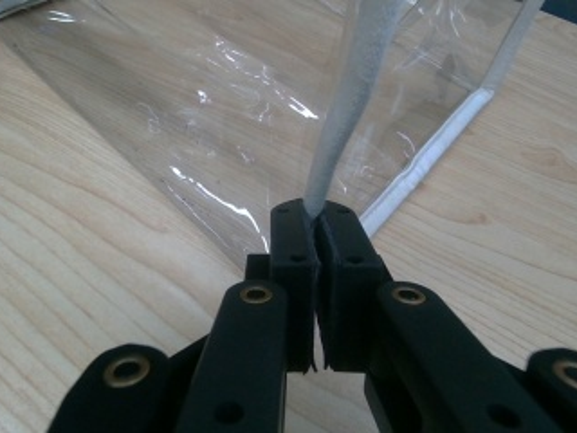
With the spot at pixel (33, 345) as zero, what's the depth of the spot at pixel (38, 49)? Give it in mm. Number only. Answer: 82
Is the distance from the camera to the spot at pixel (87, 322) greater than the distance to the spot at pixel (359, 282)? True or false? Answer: True.
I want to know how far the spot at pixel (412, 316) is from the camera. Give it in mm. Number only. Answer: 69
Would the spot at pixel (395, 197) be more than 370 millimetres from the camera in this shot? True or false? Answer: False.
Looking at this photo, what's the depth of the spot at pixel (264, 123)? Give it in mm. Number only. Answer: 208
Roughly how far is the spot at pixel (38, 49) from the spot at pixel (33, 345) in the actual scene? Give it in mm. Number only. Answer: 170
